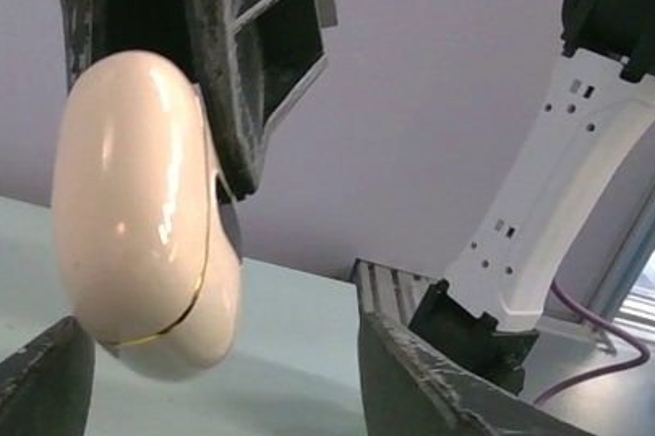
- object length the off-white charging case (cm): 5.2
